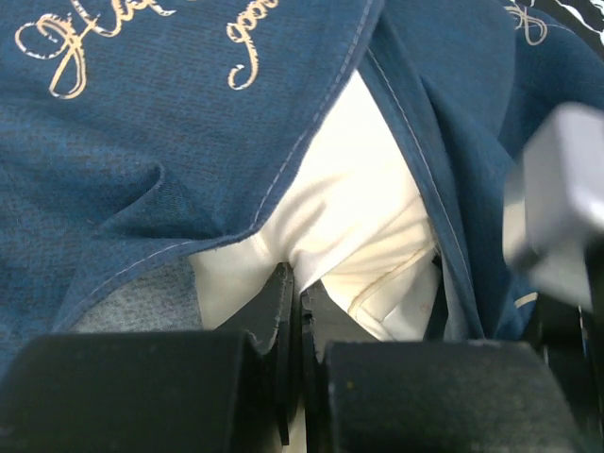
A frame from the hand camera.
Estimate how far from the lens the pillow seen at (349, 190) is. In centimetres, please.
16.4 cm
Is pixel (337, 178) or pixel (558, 224) the nearer one?
pixel (558, 224)
If you measured from the camera, would pixel (575, 340) or pixel (156, 139) be closer?
pixel (575, 340)
Under 40 cm from the camera, pixel (334, 185)? Answer yes or no.
yes
Of pixel (243, 39) and pixel (1, 113), which has the smaller depth?
pixel (1, 113)
